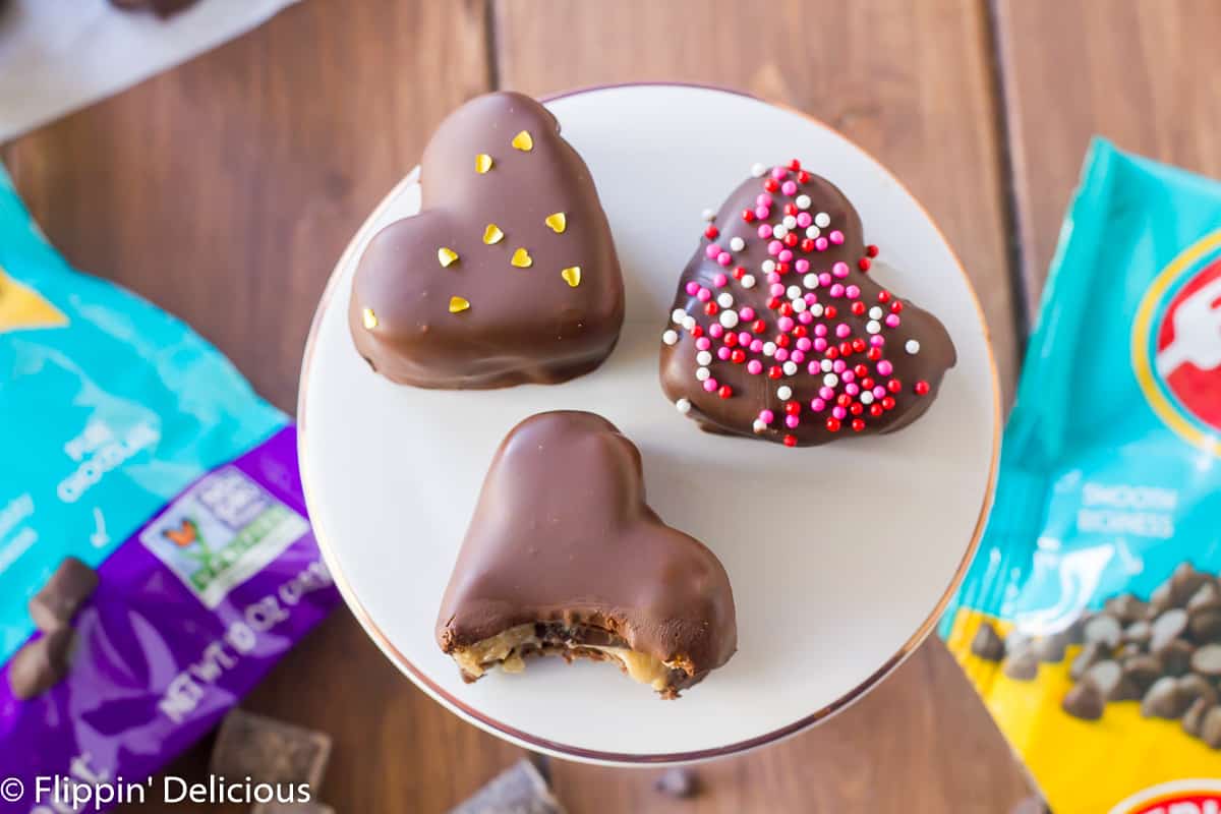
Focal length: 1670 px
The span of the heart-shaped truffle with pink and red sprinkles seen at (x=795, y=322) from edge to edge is 4.1 cm.
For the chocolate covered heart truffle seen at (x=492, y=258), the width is 4.3 cm.
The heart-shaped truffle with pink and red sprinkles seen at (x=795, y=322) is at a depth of 24.7 cm.
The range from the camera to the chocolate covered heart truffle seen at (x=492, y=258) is 24.4 cm.
